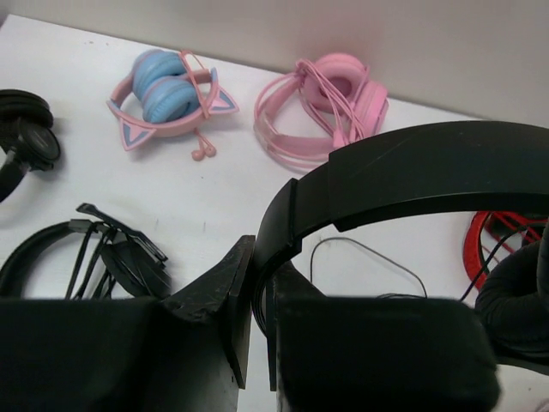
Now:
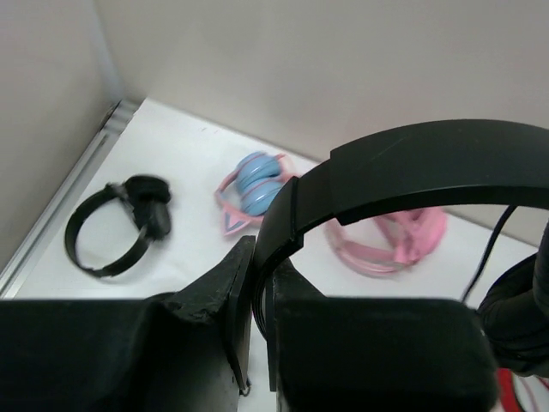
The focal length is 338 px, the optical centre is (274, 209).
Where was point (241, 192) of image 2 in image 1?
[140, 98]
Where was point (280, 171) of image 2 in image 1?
[184, 69]
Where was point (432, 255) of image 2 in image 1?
hidden
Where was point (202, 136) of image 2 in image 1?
[89, 50]
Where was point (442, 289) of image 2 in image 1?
hidden
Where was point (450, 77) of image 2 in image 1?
out of view
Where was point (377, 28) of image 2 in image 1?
out of view
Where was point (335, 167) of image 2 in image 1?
on the gripper
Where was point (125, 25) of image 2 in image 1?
out of view
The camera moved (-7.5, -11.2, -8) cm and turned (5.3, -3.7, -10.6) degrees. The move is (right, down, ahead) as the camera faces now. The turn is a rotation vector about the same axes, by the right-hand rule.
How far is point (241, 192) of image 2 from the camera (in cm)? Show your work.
Match in image 1: (140, 98)
Lens distortion: small
Without the rotation = (140, 98) rotated by (-5.3, 3.7, 10.6) degrees = (186, 114)
Shift in y = 114 − 192 = -78 px
Pixels from centre = 114 − 209 = -95 px
Depth = (focal length × move down − pixels from centre × move ahead) ÷ shift = (338 × (-11.2) − (-95) × (-8)) ÷ (-78) = (-3785.6 − 760) ÷ (-78) = -4545.6 ÷ (-78) = 58.3 cm
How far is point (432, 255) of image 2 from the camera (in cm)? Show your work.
Match in image 1: hidden, so can't triangulate
Depth by eye ≈ 67.5 cm
